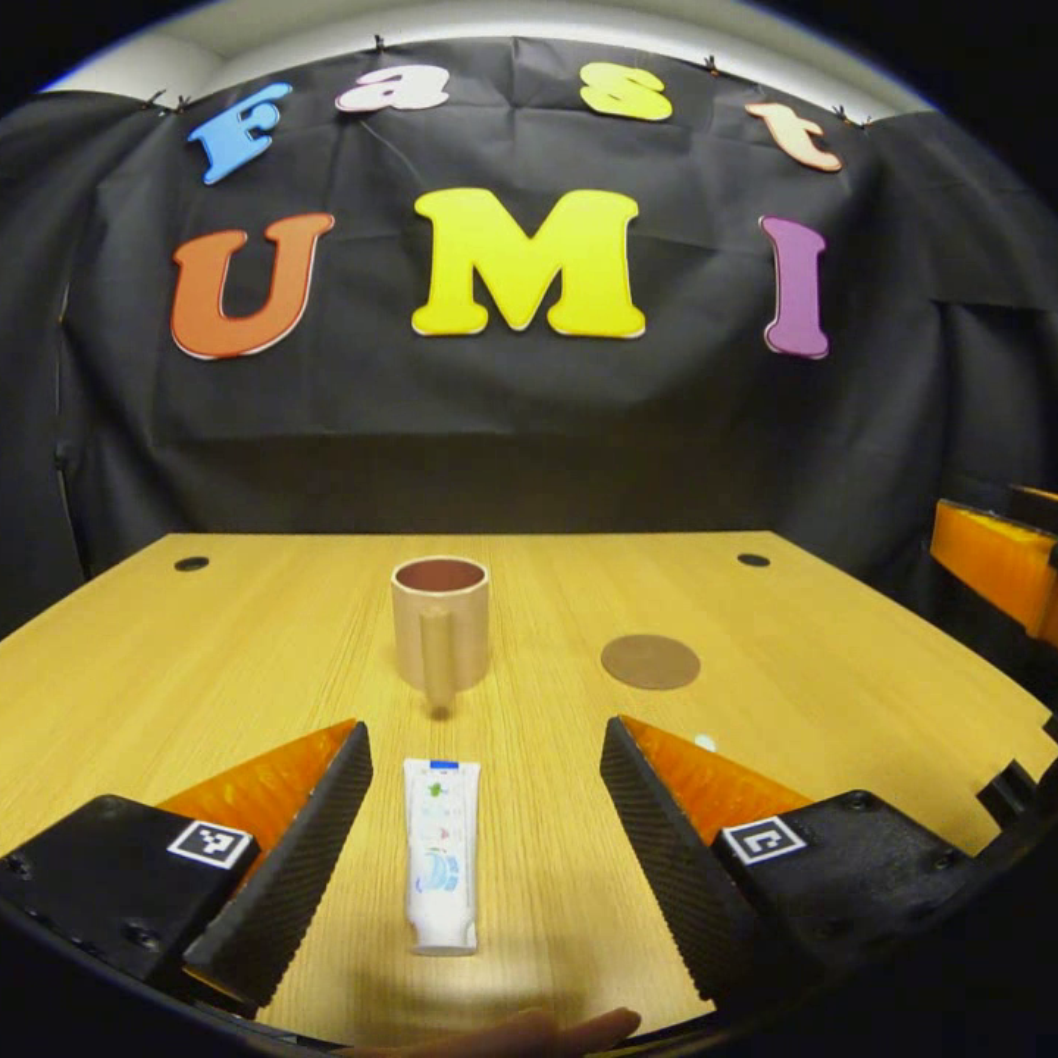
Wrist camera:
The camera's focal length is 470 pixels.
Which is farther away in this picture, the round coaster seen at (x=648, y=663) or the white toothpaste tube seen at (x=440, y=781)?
round coaster
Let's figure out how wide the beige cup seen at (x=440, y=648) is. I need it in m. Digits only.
0.065
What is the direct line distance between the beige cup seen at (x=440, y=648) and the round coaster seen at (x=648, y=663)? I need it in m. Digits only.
0.187
